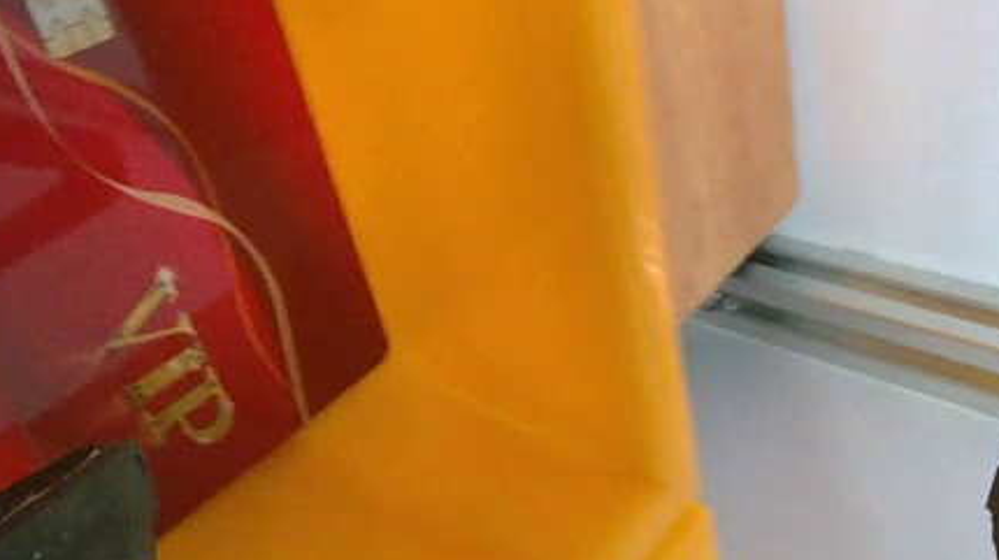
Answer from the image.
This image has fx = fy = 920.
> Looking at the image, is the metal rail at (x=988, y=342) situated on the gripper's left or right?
Right.
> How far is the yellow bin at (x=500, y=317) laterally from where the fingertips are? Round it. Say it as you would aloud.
Left one centimetre.
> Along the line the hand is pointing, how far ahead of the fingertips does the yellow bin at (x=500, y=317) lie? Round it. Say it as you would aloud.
Four centimetres.
